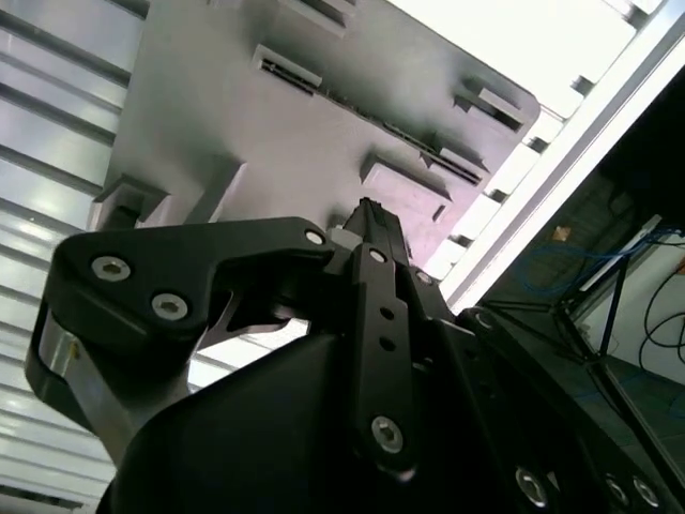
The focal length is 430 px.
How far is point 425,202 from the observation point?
26.8 centimetres

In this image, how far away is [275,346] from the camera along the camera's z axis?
359mm

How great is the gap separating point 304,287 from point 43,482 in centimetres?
53.3

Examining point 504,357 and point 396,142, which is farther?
point 396,142

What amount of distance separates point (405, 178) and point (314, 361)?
0.190 meters

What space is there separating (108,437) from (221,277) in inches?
1.46

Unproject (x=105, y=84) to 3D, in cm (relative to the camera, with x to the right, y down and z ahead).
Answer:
(-13.7, -9.8, 24.4)

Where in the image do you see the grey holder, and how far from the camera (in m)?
(247, 117), 0.248 m

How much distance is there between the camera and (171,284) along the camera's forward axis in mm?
80

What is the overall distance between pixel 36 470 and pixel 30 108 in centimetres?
40.3

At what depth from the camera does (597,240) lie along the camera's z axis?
4.117 feet

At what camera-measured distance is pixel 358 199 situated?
276 mm

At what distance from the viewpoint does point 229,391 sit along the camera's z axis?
0.068 meters

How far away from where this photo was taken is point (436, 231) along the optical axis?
29.0cm

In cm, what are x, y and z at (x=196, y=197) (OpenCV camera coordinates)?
(-9.4, -3.6, 27.5)

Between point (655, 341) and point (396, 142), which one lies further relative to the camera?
point (655, 341)

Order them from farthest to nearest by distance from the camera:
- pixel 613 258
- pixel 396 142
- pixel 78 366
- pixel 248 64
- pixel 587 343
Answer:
pixel 587 343
pixel 613 258
pixel 396 142
pixel 248 64
pixel 78 366

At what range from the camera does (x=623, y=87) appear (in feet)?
0.803
